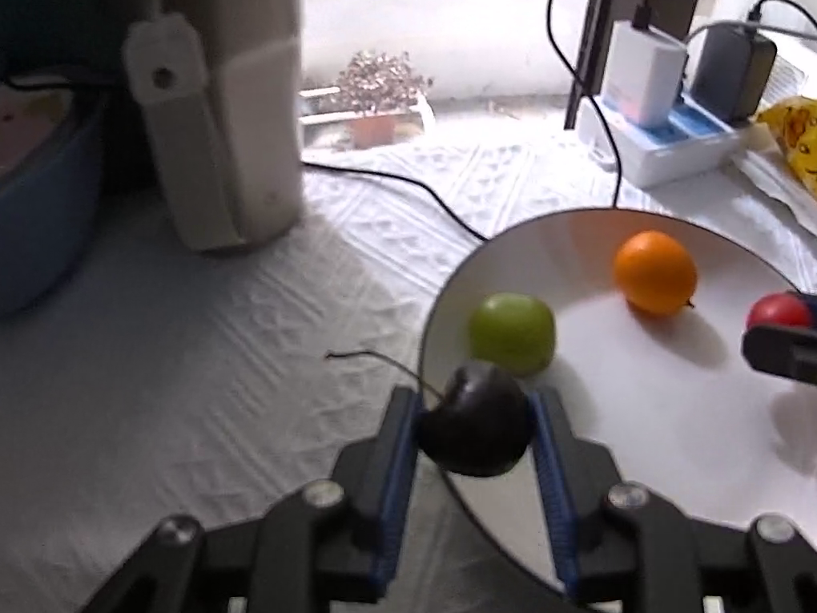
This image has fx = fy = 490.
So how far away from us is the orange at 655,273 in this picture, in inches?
7.5 in.
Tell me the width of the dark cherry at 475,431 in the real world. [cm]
2.4 cm.
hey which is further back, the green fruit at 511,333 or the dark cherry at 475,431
The green fruit.
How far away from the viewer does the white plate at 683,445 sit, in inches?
6.4 in.
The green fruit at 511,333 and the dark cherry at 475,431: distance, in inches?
2.4 in.
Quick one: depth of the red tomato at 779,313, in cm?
15.6 cm.
